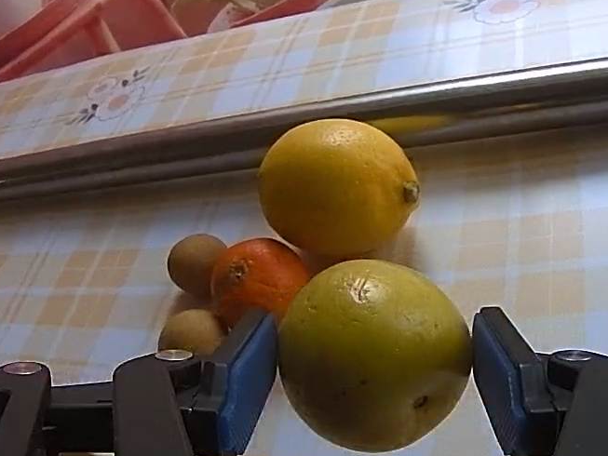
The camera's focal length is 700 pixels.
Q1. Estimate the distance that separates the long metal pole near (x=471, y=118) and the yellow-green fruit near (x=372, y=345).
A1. Close to 7.1 inches.

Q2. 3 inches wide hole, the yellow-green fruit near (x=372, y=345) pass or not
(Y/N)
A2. Y

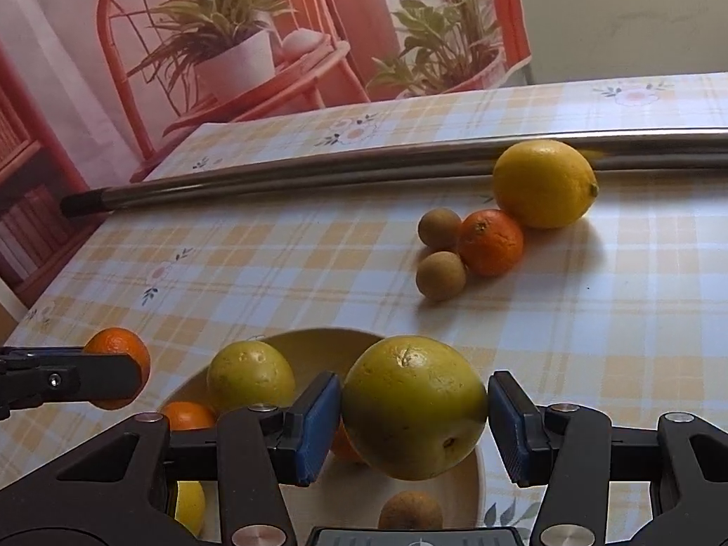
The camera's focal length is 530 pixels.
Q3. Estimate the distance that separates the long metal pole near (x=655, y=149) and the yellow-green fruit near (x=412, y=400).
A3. Close to 10.4 inches.

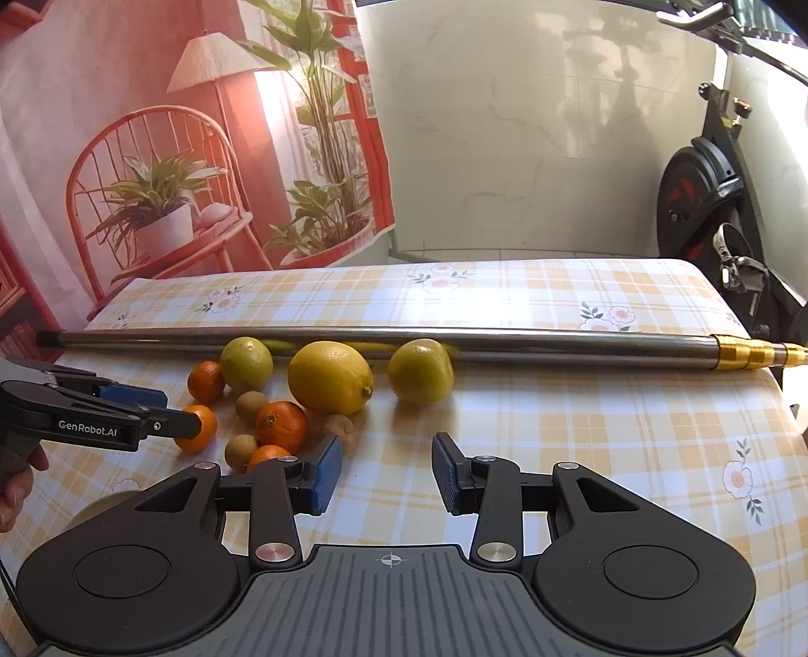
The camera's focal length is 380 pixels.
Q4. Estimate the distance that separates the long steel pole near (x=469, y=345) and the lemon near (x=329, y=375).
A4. Close to 4.2 inches.

